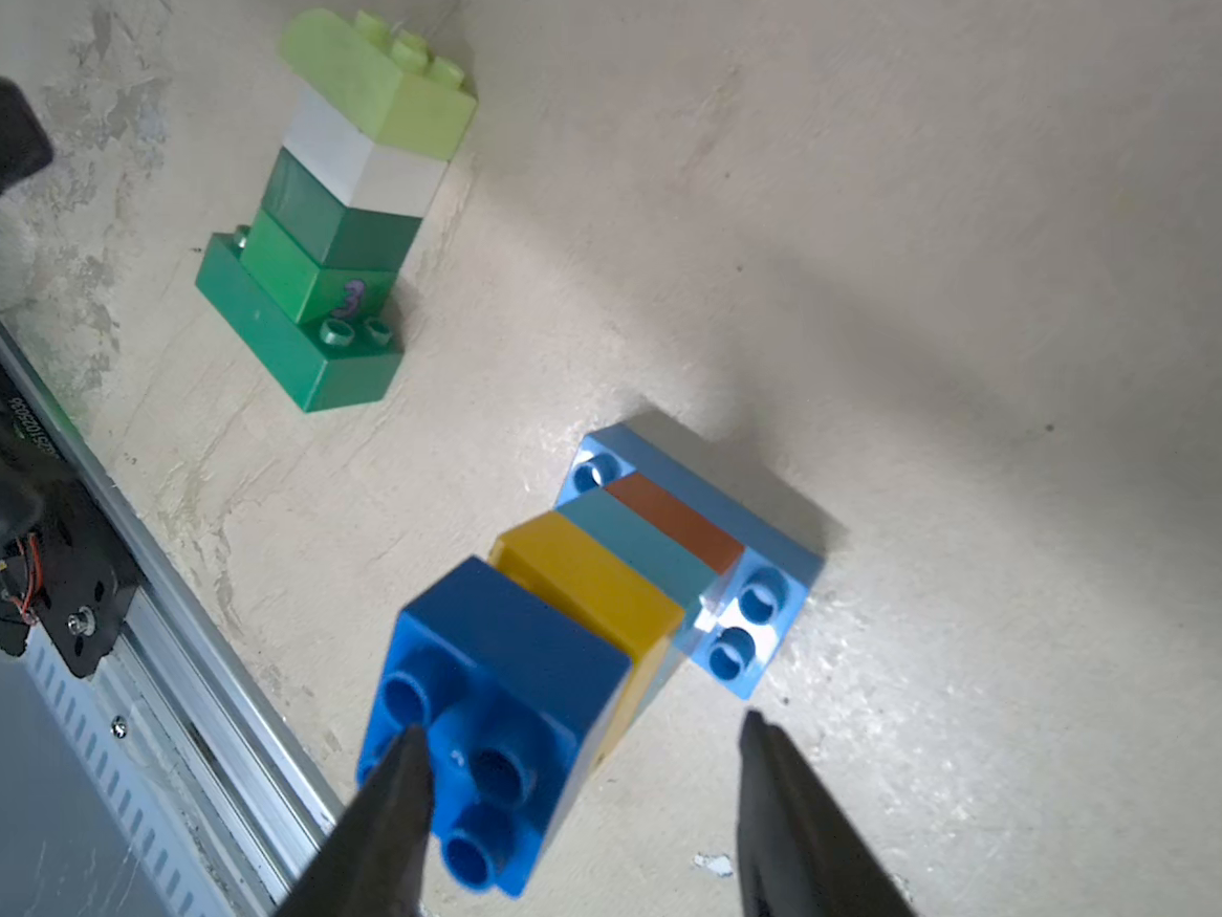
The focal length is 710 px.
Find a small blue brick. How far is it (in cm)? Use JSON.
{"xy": [497, 672], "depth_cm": 9.6}
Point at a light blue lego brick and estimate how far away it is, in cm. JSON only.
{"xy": [748, 625], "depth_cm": 16.4}
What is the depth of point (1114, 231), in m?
0.140
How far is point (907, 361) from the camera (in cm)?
16.0
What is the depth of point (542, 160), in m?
0.201
